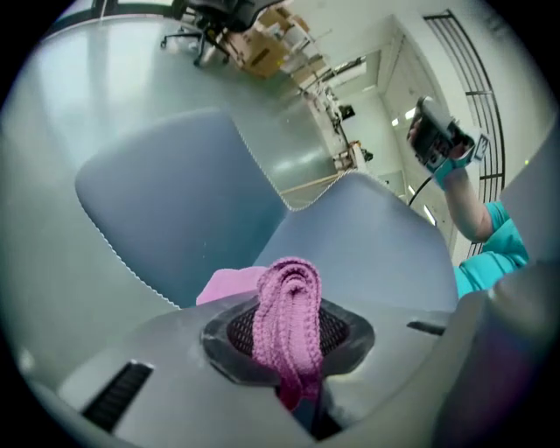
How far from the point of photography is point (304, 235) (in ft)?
0.975

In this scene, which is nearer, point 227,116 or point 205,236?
point 205,236

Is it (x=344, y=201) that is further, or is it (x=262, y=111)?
(x=262, y=111)

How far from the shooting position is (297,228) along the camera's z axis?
0.333m

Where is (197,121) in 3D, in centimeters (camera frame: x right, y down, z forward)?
(-19.0, -22.7, 22.0)

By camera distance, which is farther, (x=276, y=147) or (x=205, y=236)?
(x=276, y=147)

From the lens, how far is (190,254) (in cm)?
20.6

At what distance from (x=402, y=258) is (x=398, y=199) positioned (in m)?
0.147

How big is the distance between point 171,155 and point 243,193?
0.575 ft

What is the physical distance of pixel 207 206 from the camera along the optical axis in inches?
9.45

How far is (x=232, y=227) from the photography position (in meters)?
0.277

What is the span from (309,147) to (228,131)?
185.5 centimetres

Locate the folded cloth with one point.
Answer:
[287,311]

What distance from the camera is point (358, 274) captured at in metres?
0.181

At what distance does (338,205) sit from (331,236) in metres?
0.088

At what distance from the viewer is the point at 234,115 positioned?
83.8cm

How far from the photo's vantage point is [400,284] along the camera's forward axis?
0.469 feet

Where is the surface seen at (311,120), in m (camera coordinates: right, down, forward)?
(0.572, -2.023, 2.193)
